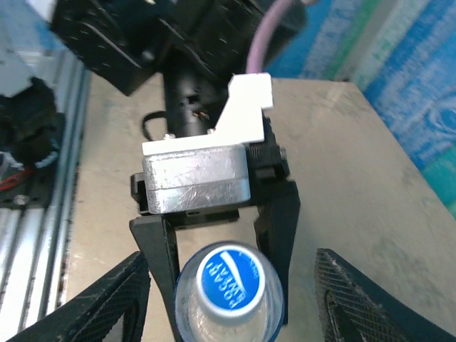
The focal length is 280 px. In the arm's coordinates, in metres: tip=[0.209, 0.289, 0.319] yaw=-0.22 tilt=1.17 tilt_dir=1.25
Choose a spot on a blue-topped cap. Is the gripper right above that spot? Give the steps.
Blue-topped cap: pixel (230, 274)
Spot straight below the gripper: (220, 283)
Error right in the image ≈ 0.003 m
Error up in the image ≈ 0.003 m
Image right, in the arm's axes = (cos(yaw), sin(yaw)) = (cos(-0.22), sin(-0.22)) = (0.976, -0.218)
Image up, in the arm's axes = (-sin(yaw), cos(yaw)) = (0.218, 0.976)
Move = error right * image right + error up * image up = 0.003 * (0.976, -0.218) + 0.003 * (0.218, 0.976) = (0.004, 0.002) m
Goal = tip + move = (0.209, 0.289) + (0.004, 0.002) = (0.213, 0.291) m
Length of the move = sqrt(0.004^2 + 0.002^2) = 0.004 m
Lined up (within 0.02 m)? 0.004 < 0.02, so yes
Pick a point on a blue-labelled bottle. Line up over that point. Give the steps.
Blue-labelled bottle: pixel (229, 290)
Spot straight below the gripper: (220, 283)
Error right in the image ≈ 0.004 m
Error up in the image ≈ -0.003 m
Image right, in the arm's axes = (cos(yaw), sin(yaw)) = (cos(-0.22), sin(-0.22)) = (0.976, -0.218)
Image up, in the arm's axes = (-sin(yaw), cos(yaw)) = (0.218, 0.976)
Move = error right * image right + error up * image up = 0.004 * (0.976, -0.218) + (-0.003) * (0.218, 0.976) = (0.003, -0.004) m
Goal = tip + move = (0.209, 0.289) + (0.003, -0.004) = (0.212, 0.285) m
Length of the move = sqrt(0.003^2 + (-0.004)^2) = 0.005 m
Lined up before moving (within 0.02 m)? 0.005 < 0.02, so yes
